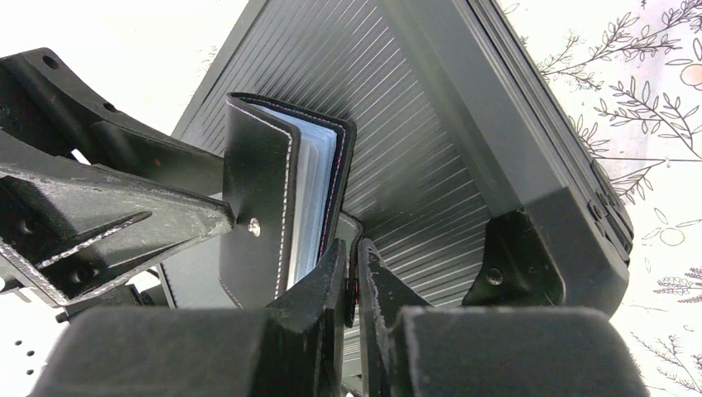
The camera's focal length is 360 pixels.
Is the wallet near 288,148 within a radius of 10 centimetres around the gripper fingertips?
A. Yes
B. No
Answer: A
